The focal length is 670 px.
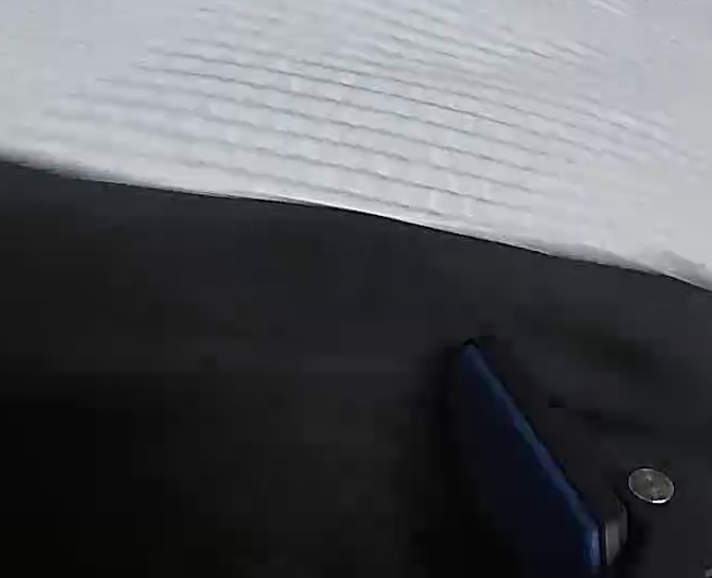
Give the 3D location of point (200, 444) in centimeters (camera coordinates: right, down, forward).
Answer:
(-2.4, 2.5, 10.4)

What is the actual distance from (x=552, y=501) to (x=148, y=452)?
0.199 feet

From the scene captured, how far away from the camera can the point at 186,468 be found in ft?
0.33

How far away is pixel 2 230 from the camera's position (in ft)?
0.36

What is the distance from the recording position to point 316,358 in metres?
0.12

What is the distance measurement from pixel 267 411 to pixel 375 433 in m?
0.02

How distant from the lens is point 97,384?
0.10m

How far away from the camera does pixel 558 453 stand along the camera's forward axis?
3.56 inches

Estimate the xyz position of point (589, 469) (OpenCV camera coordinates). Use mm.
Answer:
(33, 25, 87)

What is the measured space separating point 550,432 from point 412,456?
1.10 inches

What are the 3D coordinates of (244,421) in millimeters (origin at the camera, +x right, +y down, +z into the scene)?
(-17, 22, 108)

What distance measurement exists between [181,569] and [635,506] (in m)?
0.06

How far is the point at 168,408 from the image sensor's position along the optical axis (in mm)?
105

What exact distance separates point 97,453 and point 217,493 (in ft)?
0.07

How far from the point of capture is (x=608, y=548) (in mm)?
74

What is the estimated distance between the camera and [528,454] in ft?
0.31

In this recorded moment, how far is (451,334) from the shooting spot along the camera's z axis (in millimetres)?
131

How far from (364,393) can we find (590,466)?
4.5 centimetres
